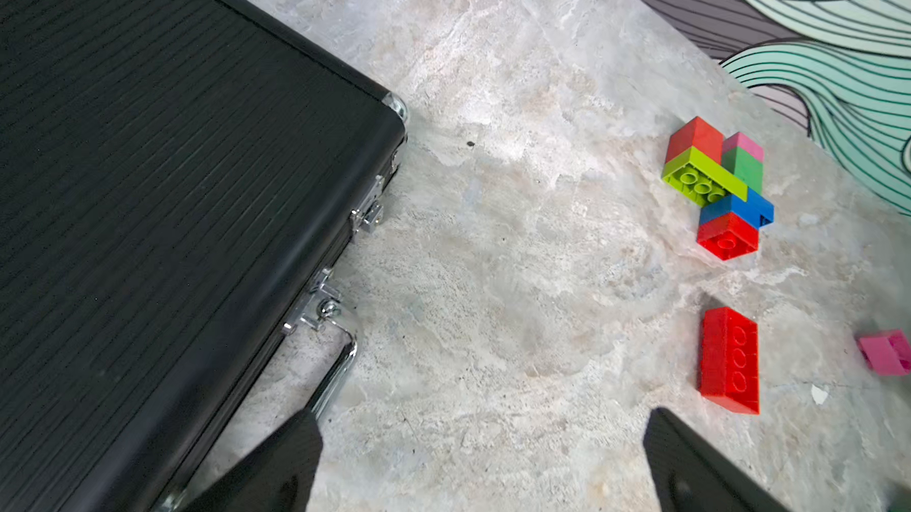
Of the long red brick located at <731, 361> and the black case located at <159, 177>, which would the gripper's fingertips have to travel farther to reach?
long red brick

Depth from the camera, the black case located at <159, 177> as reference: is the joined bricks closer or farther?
farther

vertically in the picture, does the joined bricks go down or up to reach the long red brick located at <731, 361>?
down

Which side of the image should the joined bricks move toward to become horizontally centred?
left

